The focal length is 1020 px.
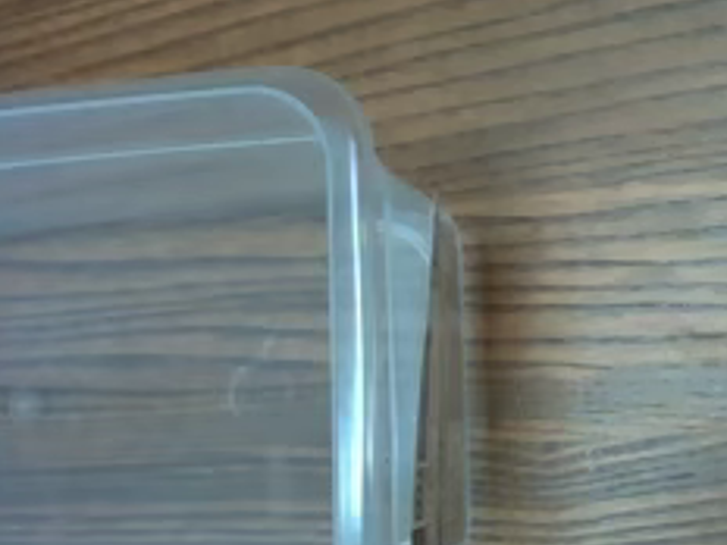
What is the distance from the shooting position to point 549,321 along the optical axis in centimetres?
29.5

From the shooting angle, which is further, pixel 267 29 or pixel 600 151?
pixel 267 29

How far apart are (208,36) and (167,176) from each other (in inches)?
2.70

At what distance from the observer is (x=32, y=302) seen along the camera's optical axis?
1.207 feet

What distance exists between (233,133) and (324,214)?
0.081m

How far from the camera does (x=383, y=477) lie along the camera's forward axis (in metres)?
0.216

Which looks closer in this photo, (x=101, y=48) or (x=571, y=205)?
(x=571, y=205)

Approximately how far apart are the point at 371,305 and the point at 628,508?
0.115 metres

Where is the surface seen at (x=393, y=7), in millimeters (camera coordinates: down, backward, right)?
(-84, -328, 11)

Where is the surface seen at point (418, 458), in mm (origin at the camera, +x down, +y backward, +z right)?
(43, -236, 13)

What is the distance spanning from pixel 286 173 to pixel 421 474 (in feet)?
0.339

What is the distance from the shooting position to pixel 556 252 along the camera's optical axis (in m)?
0.296

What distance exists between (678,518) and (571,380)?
4.9 centimetres

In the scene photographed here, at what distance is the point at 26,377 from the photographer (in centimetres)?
36.5

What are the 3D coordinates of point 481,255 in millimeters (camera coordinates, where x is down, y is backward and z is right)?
(-5, -306, 36)

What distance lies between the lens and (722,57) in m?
0.282

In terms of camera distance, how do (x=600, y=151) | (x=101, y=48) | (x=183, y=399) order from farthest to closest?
1. (x=101, y=48)
2. (x=183, y=399)
3. (x=600, y=151)

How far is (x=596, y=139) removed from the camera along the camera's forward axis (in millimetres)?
295

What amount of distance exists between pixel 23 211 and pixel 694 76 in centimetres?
22.6

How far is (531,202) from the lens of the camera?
0.301 m

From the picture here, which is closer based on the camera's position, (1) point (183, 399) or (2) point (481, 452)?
(2) point (481, 452)

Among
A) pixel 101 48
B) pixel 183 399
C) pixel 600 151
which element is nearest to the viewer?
pixel 600 151

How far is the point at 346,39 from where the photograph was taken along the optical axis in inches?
13.11
